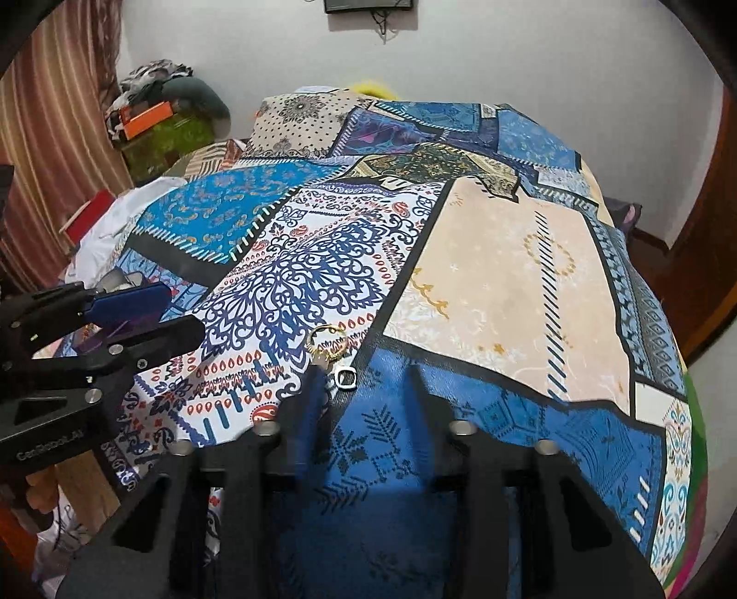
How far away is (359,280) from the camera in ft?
0.536

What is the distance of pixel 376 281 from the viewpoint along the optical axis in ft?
0.542

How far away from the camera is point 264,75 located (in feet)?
3.588

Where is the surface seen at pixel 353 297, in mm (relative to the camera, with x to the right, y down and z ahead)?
(-3, -4, 156)

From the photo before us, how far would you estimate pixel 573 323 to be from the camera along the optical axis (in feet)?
0.502

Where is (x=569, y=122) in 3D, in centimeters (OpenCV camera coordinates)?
(103.2, -89.4, 88.9)

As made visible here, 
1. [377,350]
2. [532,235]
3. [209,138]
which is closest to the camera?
[377,350]

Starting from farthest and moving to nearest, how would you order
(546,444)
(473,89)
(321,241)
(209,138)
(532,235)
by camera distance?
1. (209,138)
2. (473,89)
3. (532,235)
4. (321,241)
5. (546,444)

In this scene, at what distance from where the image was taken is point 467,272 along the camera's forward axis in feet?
0.565

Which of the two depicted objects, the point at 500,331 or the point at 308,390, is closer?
the point at 308,390

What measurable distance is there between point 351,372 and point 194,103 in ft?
5.759

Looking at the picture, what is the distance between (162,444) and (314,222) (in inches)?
8.97

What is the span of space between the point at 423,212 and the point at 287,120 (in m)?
0.492

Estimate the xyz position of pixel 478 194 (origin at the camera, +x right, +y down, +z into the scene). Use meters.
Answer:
(0.114, -0.105, 0.241)

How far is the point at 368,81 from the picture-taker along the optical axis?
1.066 m

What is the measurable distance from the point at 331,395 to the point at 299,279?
0.237ft

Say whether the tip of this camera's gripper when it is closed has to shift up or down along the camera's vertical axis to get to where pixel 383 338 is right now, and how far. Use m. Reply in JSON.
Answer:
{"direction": "up", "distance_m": 0.020}

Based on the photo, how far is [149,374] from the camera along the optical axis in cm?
12.6

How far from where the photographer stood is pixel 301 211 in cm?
27.7

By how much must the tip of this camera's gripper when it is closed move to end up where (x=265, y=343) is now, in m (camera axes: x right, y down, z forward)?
(-0.049, -0.017, 0.011)

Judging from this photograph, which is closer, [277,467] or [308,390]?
[277,467]

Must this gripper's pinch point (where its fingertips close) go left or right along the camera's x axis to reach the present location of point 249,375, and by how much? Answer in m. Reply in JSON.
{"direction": "left", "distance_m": 0.054}

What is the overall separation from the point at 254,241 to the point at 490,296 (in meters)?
0.212

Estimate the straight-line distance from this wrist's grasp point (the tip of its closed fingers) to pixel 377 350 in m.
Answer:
0.017

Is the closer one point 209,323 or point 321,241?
point 209,323

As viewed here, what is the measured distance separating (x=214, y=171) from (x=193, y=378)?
98.0cm

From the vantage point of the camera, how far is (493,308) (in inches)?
6.01
